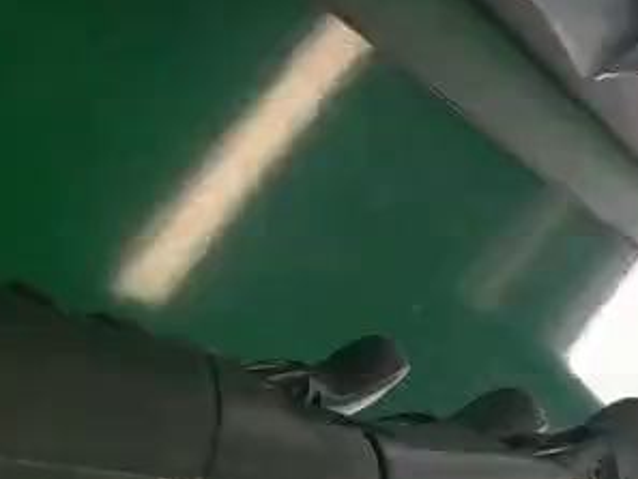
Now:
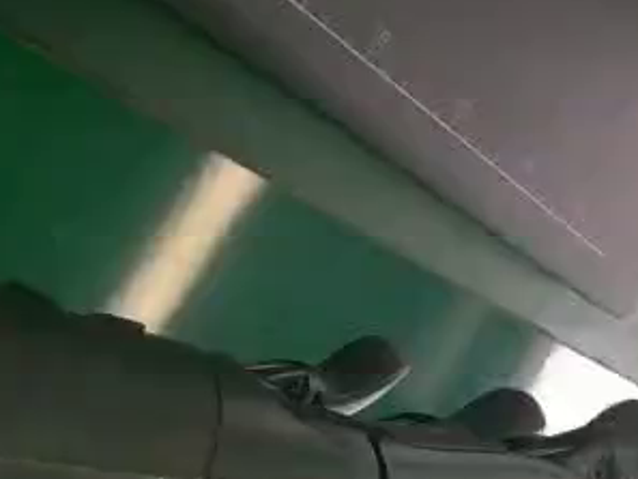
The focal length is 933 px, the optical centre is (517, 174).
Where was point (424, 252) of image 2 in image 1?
[523, 139]
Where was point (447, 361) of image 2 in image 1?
[532, 267]
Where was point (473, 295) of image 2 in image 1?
[571, 196]
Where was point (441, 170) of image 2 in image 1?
[561, 39]
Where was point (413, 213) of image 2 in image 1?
[517, 92]
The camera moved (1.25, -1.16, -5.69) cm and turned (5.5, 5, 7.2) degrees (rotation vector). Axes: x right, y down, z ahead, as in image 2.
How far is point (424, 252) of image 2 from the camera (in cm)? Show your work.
In image 1: (523, 139)
Lens distortion: small
With the camera's turn undone = (523, 139) rotated by (-5.5, -5, -7.2) degrees = (443, 233)
Disparity in x = 443 - 424 = 19 px
Pixels from centre = 443 - 517 = -74 px
Depth = (focal length · move right - pixels from centre · move ahead) / disparity = (933 · 1.25 - (-74) · (-5.69)) / 19 = (1166.25 - 421.06) / 19 = 745.19 / 19 = 39.2 cm
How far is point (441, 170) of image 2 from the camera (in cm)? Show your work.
In image 1: (561, 39)
Lens distortion: small
With the camera's turn undone = (561, 39) rotated by (-5.5, -5, -7.2) degrees = (468, 130)
Disparity in y = 130 - 170 = -40 px
Pixels from centre = 130 - 174 = -44 px
Depth = (focal length · move down - pixels from centre · move ahead) / disparity = (933 · (-1.16) - (-44) · (-5.69)) / (-40) = (-1082.28 - 250.36) / (-40) = -1332.64 / (-40) = 33.3 cm
